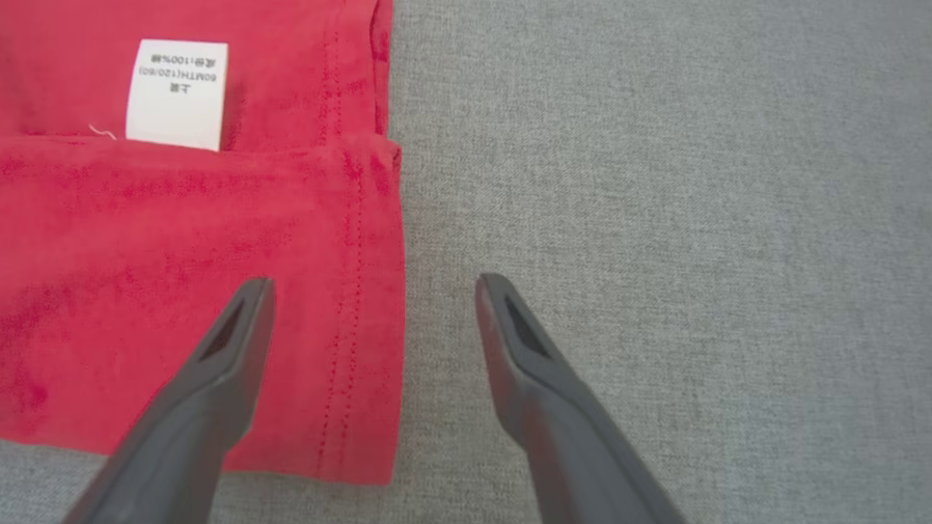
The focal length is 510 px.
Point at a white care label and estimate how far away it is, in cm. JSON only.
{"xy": [176, 89], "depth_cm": 15.7}
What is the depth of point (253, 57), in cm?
18.2
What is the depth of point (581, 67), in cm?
19.2
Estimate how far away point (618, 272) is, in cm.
16.2
